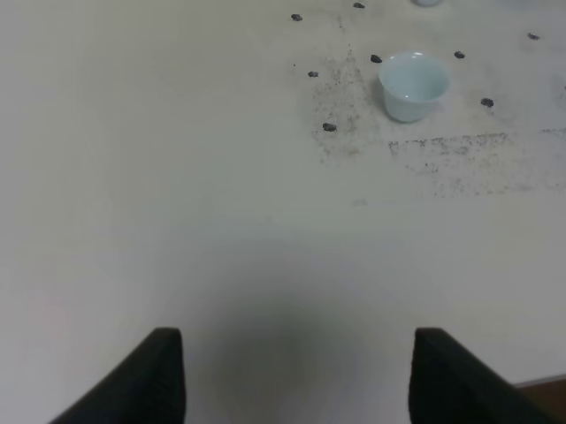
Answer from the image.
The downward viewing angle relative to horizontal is 56 deg.
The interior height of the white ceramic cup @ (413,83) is 0.027 metres.
